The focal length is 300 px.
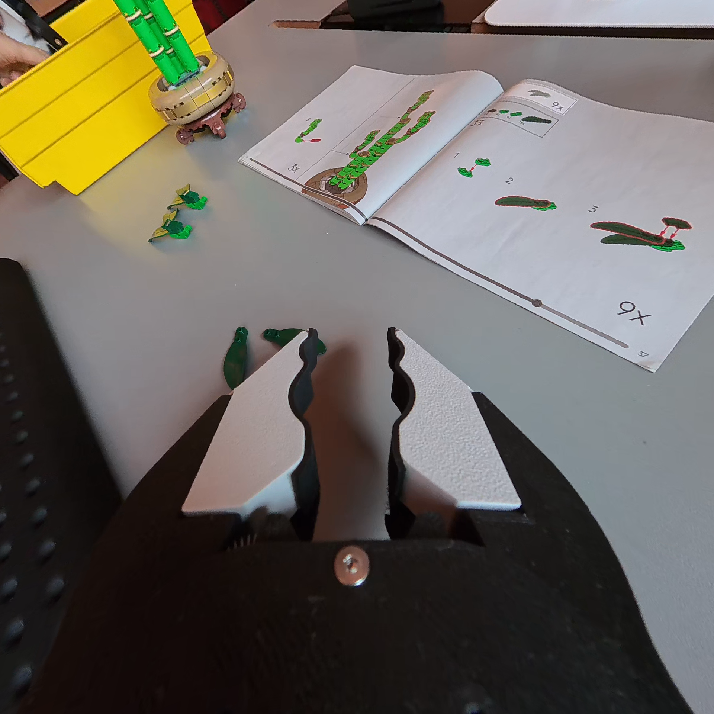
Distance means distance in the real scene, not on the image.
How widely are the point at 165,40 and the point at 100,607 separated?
475 millimetres

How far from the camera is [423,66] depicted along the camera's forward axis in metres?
0.307

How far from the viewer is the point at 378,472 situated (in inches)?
5.88

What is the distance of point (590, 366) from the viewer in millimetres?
145

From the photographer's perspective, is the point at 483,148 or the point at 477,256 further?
the point at 483,148

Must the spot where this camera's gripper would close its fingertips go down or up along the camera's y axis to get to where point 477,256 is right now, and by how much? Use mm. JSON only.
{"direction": "up", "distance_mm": 50}

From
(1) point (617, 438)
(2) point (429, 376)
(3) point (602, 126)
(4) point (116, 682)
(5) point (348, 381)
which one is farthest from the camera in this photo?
(3) point (602, 126)

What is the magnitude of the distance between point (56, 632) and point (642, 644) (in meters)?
0.212

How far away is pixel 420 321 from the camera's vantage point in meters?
0.180

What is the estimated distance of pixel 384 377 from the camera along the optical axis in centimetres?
17.0

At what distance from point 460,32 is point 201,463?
1.598 feet

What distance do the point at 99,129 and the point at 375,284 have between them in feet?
1.447

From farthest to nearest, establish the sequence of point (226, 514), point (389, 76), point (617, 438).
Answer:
point (389, 76), point (617, 438), point (226, 514)

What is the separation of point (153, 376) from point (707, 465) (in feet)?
0.997

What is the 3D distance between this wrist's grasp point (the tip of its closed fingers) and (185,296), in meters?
0.173

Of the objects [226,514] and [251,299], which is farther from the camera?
[251,299]

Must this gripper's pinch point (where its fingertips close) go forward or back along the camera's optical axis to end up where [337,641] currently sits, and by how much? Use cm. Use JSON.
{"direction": "back", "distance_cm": 11.1}

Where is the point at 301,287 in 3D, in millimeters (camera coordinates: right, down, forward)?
(-40, -50, 218)

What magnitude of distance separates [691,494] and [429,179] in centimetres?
22.5

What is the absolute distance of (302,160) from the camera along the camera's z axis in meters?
0.290

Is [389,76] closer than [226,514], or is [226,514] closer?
[226,514]

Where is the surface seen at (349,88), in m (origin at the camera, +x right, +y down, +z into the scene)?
(-0.008, -0.293, 0.327)

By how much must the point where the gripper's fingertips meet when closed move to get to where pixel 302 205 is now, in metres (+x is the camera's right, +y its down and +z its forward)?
(-0.045, -0.118, 0.106)

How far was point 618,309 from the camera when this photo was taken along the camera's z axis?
153 mm

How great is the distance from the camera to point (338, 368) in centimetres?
18.1

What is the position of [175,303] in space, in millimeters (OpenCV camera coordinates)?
(-150, -44, 247)

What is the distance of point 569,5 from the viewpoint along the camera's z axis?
0.914 feet
